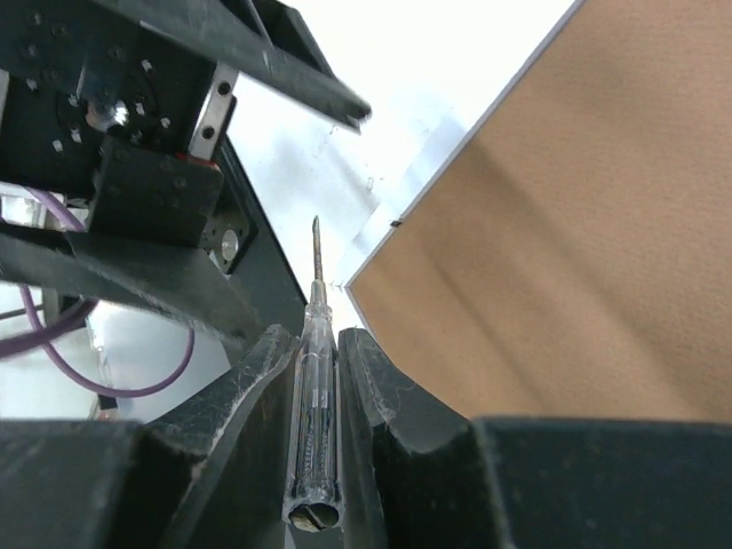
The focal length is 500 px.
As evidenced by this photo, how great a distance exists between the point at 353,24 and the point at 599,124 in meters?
0.209

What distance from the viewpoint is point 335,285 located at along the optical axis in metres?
0.335

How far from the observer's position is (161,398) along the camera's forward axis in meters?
0.619

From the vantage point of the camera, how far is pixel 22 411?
6.899 feet

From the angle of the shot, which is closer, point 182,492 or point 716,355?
point 182,492

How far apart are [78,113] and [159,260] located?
64 millimetres

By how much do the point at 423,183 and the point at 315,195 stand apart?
0.130 m

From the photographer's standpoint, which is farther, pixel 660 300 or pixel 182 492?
pixel 660 300

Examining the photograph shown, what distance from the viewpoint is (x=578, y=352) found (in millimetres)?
219

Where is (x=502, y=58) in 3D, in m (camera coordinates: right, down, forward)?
(0.064, -0.102, 0.240)

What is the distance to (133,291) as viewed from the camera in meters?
0.170

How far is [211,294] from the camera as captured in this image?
188 millimetres

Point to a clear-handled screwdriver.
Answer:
(315, 424)

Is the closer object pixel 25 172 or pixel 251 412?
pixel 251 412

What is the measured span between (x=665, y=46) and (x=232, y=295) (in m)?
0.191

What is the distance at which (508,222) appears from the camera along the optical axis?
0.799 ft

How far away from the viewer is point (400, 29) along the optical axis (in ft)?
1.044

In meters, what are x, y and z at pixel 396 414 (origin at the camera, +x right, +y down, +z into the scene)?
(0.005, 0.022, 0.080)
